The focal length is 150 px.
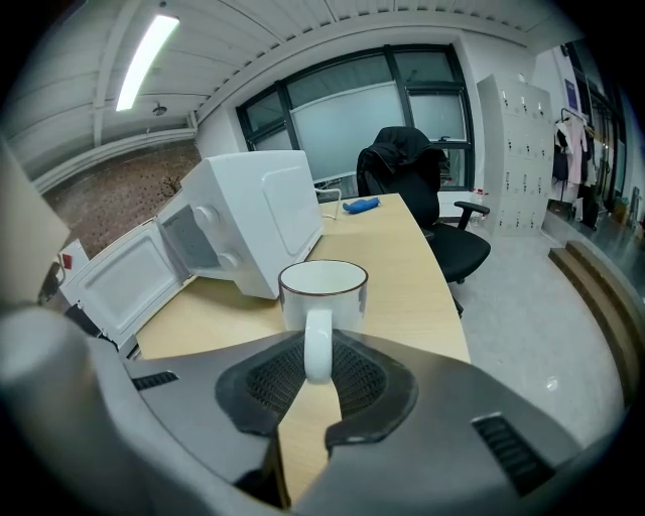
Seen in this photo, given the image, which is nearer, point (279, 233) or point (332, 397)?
point (332, 397)

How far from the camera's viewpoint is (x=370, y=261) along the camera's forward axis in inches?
11.49

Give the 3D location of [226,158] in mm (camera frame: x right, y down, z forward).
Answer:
(-110, -125, 154)

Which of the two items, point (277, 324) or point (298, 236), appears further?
point (298, 236)

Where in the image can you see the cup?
(323, 288)

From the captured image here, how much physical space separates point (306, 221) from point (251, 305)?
214mm

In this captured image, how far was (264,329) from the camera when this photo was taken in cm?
21.8

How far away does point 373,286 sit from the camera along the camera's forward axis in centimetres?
23.4

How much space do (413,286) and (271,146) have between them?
3003mm

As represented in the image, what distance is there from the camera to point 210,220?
0.567 feet

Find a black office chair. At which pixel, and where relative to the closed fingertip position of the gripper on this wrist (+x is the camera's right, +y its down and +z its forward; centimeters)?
[412, 170], offset (58.1, -57.6, 63.1)

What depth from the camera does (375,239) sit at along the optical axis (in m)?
0.361

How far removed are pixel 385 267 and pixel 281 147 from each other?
2.823 meters

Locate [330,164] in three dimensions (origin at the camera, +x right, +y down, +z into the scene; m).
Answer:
(0.235, -1.495, 2.180)

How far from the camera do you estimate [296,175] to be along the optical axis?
0.999ft

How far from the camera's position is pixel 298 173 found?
312 mm

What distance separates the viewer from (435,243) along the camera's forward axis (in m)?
0.747

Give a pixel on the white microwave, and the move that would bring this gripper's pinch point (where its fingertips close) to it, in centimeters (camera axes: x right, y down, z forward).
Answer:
(256, 216), offset (-7.7, -11.5, 10.0)

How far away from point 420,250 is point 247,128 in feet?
10.884

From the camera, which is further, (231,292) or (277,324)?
(231,292)
